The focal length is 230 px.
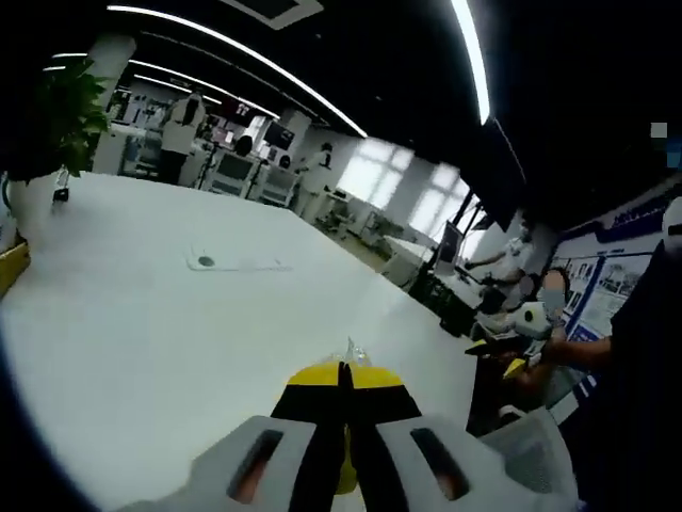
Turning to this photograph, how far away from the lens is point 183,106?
150.7cm

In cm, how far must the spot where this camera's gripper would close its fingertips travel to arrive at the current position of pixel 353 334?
35.3

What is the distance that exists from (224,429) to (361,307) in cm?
46.7

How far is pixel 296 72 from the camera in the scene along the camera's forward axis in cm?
321.9

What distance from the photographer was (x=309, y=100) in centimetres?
479.1

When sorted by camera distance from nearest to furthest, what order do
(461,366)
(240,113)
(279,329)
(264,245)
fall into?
(279,329) → (461,366) → (264,245) → (240,113)

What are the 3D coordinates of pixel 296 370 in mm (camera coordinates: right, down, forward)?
(-71, 169, 299)

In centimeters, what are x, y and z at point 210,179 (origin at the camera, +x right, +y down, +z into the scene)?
(-149.6, -85.1, 209.5)

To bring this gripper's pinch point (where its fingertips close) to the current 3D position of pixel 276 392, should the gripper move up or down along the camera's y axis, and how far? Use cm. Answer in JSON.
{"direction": "down", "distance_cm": 12.6}

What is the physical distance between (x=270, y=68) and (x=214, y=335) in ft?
17.892

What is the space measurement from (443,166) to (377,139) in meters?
1.882

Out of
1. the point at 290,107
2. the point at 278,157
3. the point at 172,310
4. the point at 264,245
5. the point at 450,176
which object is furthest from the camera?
the point at 290,107

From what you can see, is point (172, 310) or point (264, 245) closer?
point (172, 310)

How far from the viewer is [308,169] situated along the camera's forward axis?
3.460 m

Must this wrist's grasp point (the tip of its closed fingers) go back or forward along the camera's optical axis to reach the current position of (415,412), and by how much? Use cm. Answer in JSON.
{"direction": "back", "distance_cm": 6.6}

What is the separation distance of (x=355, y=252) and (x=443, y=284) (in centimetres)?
341.6

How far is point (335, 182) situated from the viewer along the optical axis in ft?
18.805

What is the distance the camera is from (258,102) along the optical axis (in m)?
5.168

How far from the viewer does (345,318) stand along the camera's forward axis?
0.504 meters

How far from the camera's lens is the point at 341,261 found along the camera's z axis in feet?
2.839

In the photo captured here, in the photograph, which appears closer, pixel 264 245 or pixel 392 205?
pixel 264 245

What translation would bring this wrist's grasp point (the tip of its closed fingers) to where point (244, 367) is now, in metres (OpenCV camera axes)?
(-0.132, 0.098, 0.131)

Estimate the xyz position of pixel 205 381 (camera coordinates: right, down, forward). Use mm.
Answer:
(-167, 149, 201)

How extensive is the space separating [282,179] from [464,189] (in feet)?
12.442

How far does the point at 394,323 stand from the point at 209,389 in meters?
0.494

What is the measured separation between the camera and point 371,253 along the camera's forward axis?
4.767 m

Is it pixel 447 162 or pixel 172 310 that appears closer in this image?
pixel 172 310
